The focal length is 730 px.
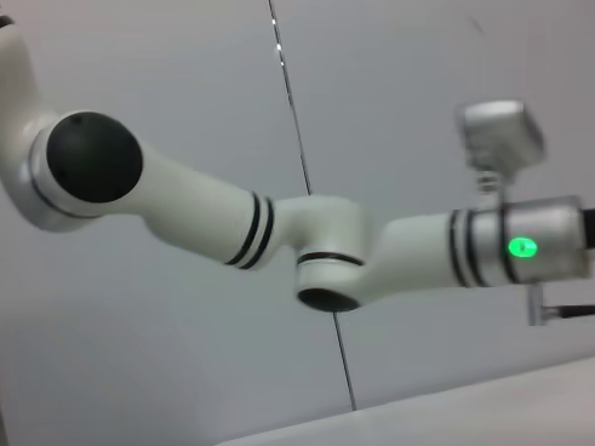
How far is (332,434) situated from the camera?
84.0 cm

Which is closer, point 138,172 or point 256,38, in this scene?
point 138,172

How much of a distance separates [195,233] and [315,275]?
0.321 ft

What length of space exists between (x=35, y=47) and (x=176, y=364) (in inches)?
15.77

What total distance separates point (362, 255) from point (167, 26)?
0.43 meters

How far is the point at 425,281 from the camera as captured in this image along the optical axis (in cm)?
54.4

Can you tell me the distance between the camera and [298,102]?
2.873 ft

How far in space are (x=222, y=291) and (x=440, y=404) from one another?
0.29 meters

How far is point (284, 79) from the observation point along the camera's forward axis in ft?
2.86

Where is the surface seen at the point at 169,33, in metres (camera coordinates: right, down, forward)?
(-0.148, -0.219, 0.850)

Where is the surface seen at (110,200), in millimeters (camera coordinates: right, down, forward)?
(-123, -15, 483)

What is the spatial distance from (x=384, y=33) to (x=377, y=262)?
417 mm

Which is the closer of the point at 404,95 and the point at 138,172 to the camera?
the point at 138,172

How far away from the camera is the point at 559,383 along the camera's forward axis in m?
0.87

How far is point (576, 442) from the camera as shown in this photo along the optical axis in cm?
69.5

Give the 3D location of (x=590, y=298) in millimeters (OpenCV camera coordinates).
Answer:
(370, 96, 942)

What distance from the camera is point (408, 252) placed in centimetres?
54.2

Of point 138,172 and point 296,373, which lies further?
point 296,373

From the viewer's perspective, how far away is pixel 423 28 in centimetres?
88.7

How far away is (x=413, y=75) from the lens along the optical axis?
89.0 cm

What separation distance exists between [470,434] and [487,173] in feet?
1.12
